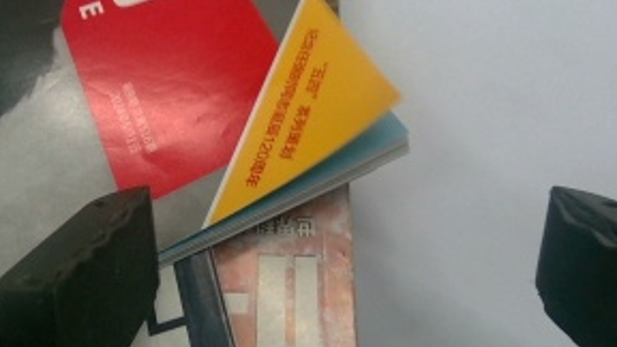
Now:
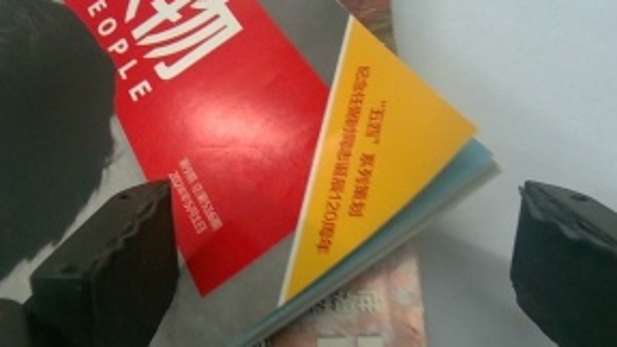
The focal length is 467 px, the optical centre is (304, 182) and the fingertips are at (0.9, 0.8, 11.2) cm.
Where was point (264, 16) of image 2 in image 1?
out of view
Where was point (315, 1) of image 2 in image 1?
out of view
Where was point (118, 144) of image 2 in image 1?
[60, 56]
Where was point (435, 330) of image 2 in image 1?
[360, 254]
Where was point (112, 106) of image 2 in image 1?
[58, 17]
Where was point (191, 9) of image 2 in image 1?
out of view
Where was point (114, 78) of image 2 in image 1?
out of view
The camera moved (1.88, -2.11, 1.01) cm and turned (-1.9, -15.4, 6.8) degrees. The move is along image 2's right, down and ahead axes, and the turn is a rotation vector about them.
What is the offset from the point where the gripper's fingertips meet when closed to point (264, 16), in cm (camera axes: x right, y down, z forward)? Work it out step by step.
Match in image 1: out of view, so can't triangulate
Depth ≈ 12.8 cm
Right of the camera = (x - centre x) * depth / focal length = (264 - 304) * 12.8 / 467 = -1.1 cm
Down from the camera = (y - centre y) * depth / focal length = (16 - 182) * 12.8 / 467 = -4.5 cm
Offset = (right, down, depth) - fingertips = (-1.1, -4.5, 12.8) - (0.9, 0.8, 11.2) = (-2.0, -5.3, 1.6) cm
If I closed now, would that point be between the fingertips? no
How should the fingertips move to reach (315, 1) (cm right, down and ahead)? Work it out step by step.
Match in image 1: out of view, so can't triangulate
Depth ≈ 12.5 cm
Right of the camera = (x - centre x) * depth / focal length = (315 - 304) * 12.5 / 467 = 0.3 cm
Down from the camera = (y - centre y) * depth / focal length = (1 - 182) * 12.5 / 467 = -4.8 cm
Offset = (right, down, depth) - fingertips = (0.3, -4.8, 12.5) - (0.9, 0.8, 11.2) = (-0.6, -5.6, 1.3) cm
If I closed now, would that point be between the fingertips? no
